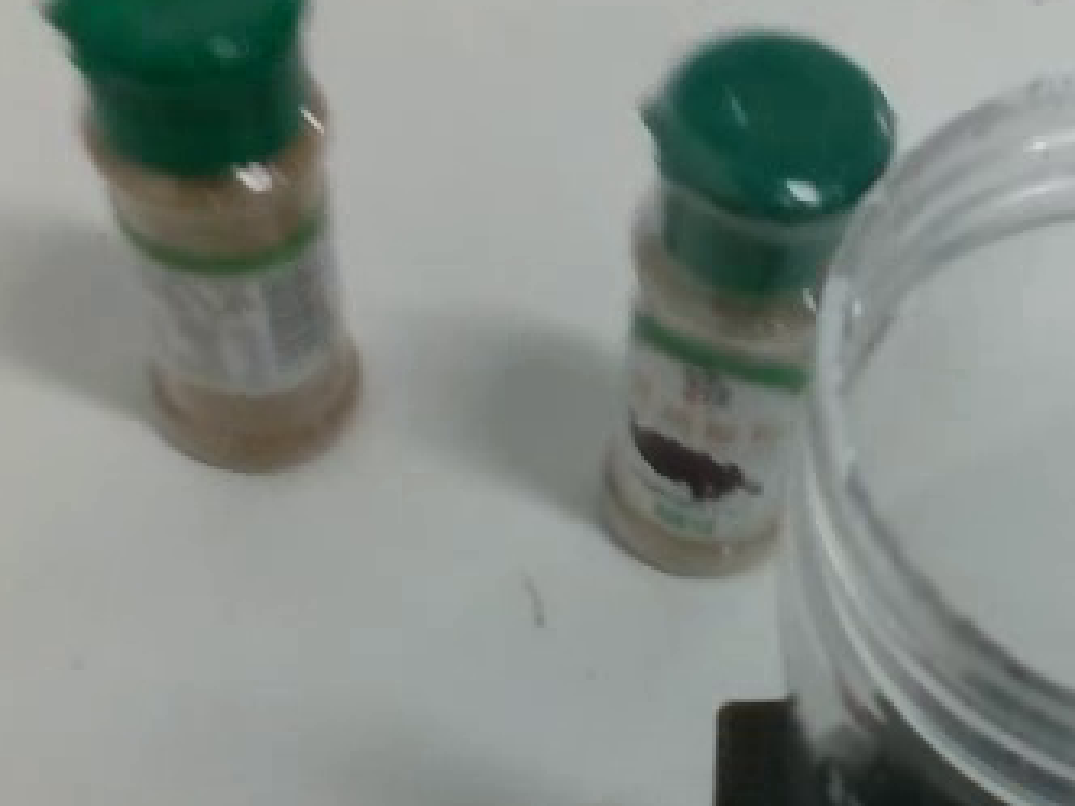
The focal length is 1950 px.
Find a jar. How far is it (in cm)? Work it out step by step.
Position in the image: (176, 8)
Opposite edges: (116, 213), (325, 156)
Apparent size = sqrt((325 - 116)^2 + (213 - 156)^2) = 217 px
Real size: about 3.4 cm
Depth = focal length * real size / apparent size = 1950 * 3.4 / 217 = 30.6 cm
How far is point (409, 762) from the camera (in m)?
0.34
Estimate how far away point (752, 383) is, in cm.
32.0
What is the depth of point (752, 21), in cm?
44.6
